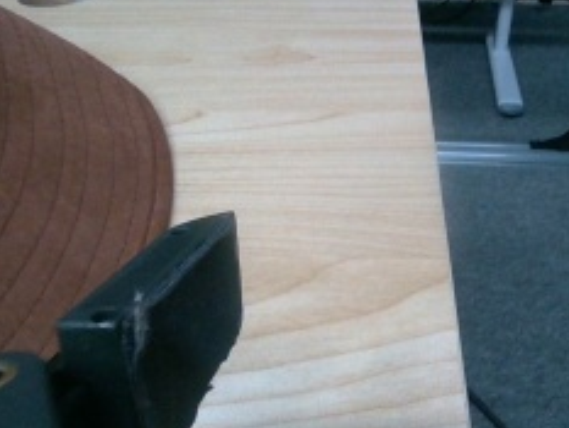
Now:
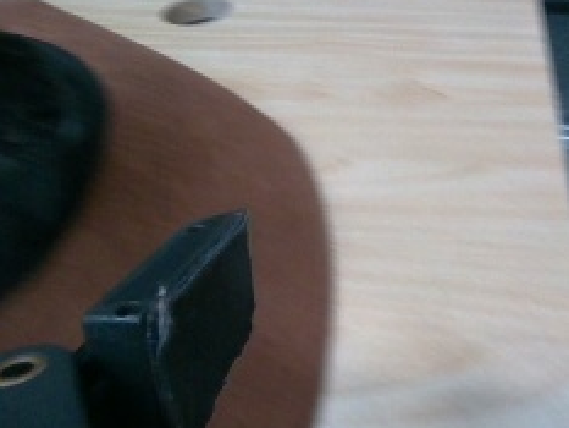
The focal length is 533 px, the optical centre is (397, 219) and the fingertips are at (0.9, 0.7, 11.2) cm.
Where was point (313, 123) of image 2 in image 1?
[171, 83]
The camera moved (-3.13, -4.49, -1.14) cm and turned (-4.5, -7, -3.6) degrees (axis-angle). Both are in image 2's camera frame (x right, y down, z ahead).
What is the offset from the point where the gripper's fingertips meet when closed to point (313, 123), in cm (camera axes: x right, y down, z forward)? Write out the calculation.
Same point in image 1: (171, 83)
Lens distortion: small
Corrected for the turn = (171, 83) rotated by (4.5, 7, 3.6) degrees = (250, 32)
Parallax in y = 32 - 123 = -91 px
Pixels from centre = 32 - 219 = -187 px
Depth = (focal length * move down - pixels from centre * move ahead) / parallax = (533 * (-4.49) - (-187) * (-1.14)) / (-91) = (-2393.17 - 213.18) / (-91) = -2606.35 / (-91) = 28.6 cm
Right of the camera = (x - centre x) * depth / focal length = (313 - 397) * 28.6 / 533 = -4.5 cm
Down from the camera = (y - centre y) * depth / focal length = (123 - 219) * 28.6 / 533 = -5.2 cm
From the fingertips = (right, down, depth) - fingertips = (-4.5, -5.2, 28.6) - (0.9, 0.7, 11.2) = (-5.4, -5.9, 17.4) cm
Between the fingers? no
